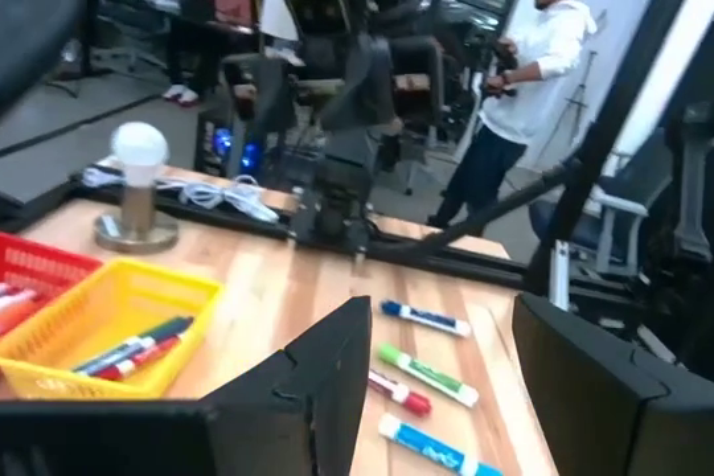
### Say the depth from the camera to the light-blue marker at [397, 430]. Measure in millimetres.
Estimated at 397 mm.

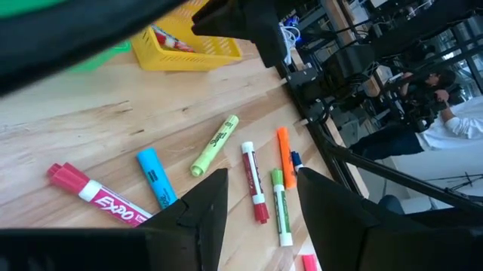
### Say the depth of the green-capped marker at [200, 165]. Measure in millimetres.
Estimated at 292 mm.

